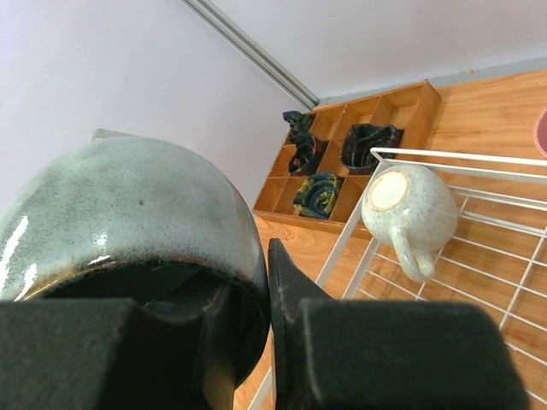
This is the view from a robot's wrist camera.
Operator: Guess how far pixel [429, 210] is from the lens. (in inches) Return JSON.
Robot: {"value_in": 13.1}
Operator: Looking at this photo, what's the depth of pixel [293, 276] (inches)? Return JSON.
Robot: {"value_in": 3.8}
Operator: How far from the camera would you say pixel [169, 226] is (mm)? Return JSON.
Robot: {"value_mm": 90}
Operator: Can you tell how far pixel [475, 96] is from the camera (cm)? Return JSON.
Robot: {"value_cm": 49.4}
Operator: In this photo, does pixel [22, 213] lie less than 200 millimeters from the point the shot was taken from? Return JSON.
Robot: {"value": true}
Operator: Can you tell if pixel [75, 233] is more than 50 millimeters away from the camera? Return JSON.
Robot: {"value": true}
